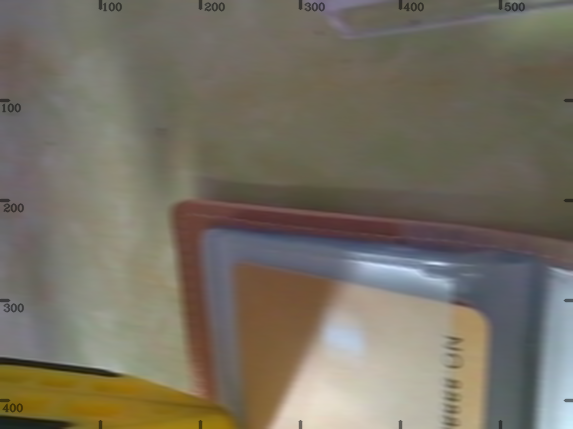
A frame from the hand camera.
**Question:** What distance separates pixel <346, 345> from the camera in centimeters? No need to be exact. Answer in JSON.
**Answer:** {"answer_cm": 11}

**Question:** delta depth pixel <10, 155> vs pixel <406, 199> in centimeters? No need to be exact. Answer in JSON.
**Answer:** {"answer_cm": 9}

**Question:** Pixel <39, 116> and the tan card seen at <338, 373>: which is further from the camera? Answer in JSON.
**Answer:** {"answer": "pixel <39, 116>"}

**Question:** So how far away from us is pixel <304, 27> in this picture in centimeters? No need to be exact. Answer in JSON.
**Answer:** {"answer_cm": 12}

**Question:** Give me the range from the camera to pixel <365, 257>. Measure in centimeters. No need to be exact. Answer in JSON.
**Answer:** {"answer_cm": 10}

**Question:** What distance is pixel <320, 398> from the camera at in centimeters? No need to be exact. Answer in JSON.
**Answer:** {"answer_cm": 11}

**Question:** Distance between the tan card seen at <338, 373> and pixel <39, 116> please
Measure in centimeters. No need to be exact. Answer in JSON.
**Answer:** {"answer_cm": 12}

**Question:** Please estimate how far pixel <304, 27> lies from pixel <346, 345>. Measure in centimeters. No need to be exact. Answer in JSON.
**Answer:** {"answer_cm": 6}

